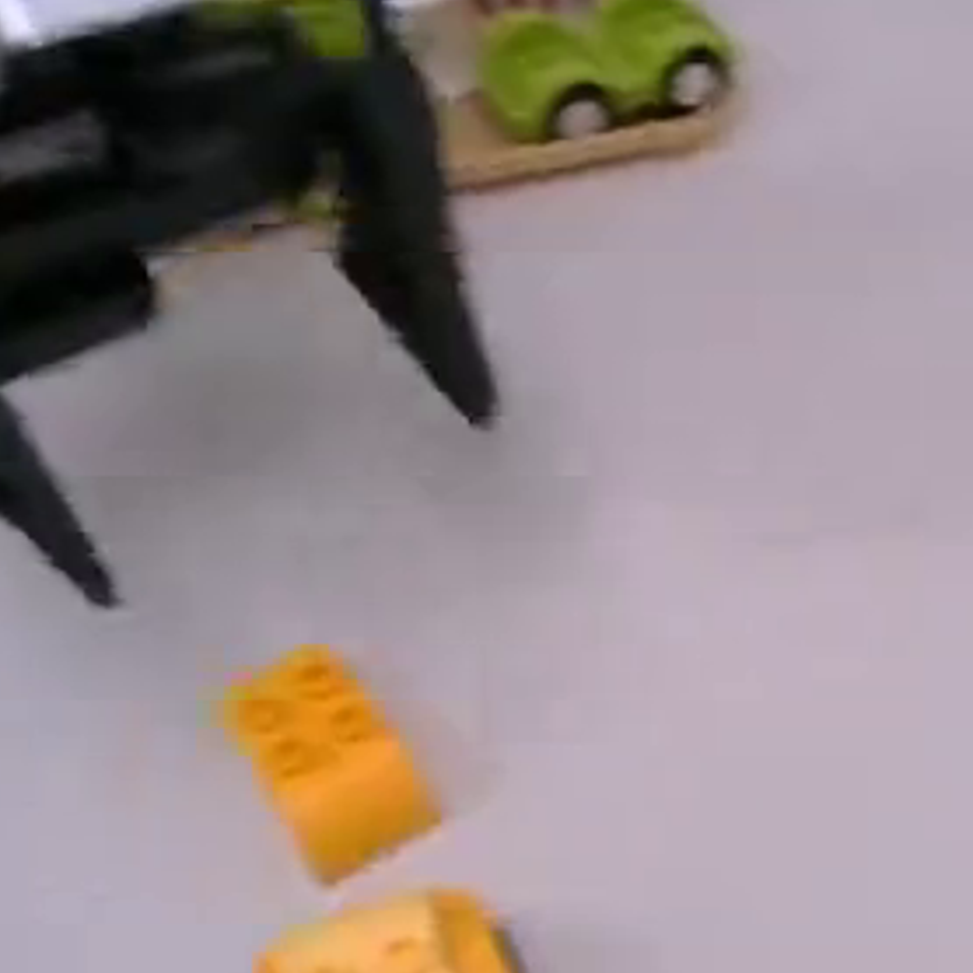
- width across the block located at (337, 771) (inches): 1.3
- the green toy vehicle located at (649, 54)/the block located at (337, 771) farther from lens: green toy vehicle
